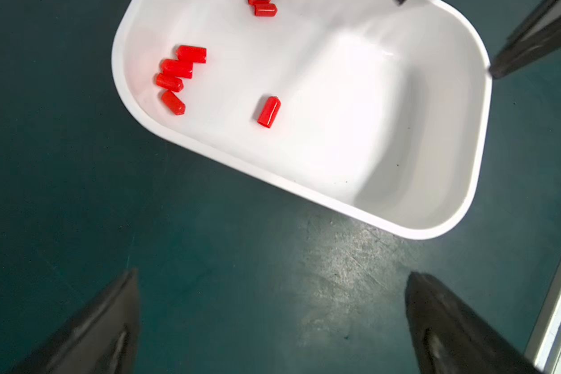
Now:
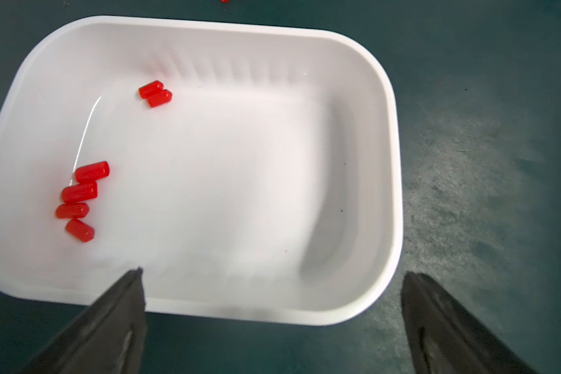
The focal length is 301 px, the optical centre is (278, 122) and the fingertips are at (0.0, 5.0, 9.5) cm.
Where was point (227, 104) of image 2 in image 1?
[321, 39]
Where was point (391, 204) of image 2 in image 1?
[469, 173]
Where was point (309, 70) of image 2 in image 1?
[407, 37]
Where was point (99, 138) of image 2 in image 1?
[202, 23]
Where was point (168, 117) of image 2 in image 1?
[267, 30]
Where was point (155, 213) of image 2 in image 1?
[241, 110]
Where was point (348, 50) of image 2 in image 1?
[463, 31]
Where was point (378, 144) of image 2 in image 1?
[461, 118]
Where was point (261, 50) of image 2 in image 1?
[379, 2]
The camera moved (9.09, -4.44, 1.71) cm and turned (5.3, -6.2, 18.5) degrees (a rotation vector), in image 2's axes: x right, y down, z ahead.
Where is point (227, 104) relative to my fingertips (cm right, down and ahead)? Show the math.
Same point in image 1: (321, 39)
Lens distortion: small
Without the rotation = (321, 39) rotated by (-5.3, 6.2, -18.5) degrees = (329, 52)
Disparity in x = 329 − 227 = 102 px
Pixels from centre = 329 − 278 = 51 px
Depth = (focal length × move right − pixels from centre × move ahead) ÷ disparity = (301 × 9.09 − 51 × 1.71) ÷ 102 = (2736.09 − 87.21) ÷ 102 = 2648.88 ÷ 102 = 26.0 cm
Right of the camera ≈ -4.4 cm
Down from the camera ≈ -1.4 cm
From the fingertips = (right, down, depth) − fingertips = (-4.4, -1.4, 26.0) − (0.0, 5.0, 9.5) = (-4.4, -6.4, 16.5) cm
If I closed now, would that point be between the fingertips? no
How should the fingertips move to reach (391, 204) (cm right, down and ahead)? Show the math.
Same point in image 1: (469, 173)
Lens distortion: small
Without the rotation = (469, 173) rotated by (-5.3, 6.2, -18.5) degrees = (532, 132)
Disparity in x = 532 − 391 = 141 px
Pixels from centre = 532 − 278 = 254 px
Depth = (focal length × move right − pixels from centre × move ahead) ÷ disparity = (301 × 9.09 − 254 × 1.71) ÷ 141 = (2736.09 − 434.34) ÷ 141 = 2301.75 ÷ 141 = 16.3 cm
Right of the camera ≈ 6.2 cm
Down from the camera ≈ 4.2 cm
From the fingertips = (right, down, depth) − fingertips = (6.2, 4.2, 16.3) − (0.0, 5.0, 9.5) = (6.2, -0.8, 6.8) cm
If I closed now, would that point be between the fingertips? no
